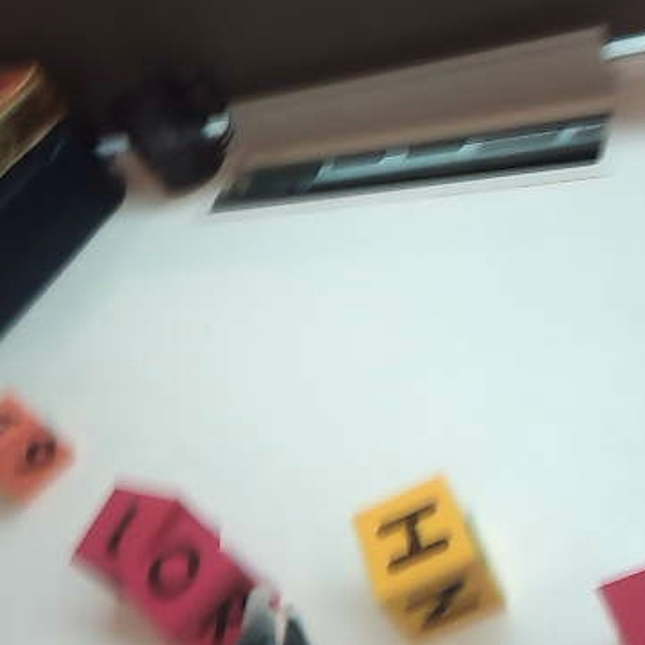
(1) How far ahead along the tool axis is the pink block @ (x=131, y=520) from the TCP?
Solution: 264 millimetres
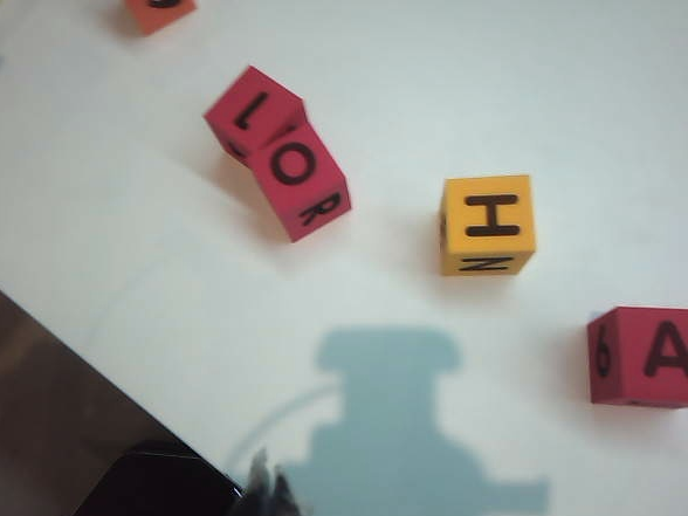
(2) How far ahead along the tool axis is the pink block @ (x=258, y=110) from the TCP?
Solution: 306 millimetres
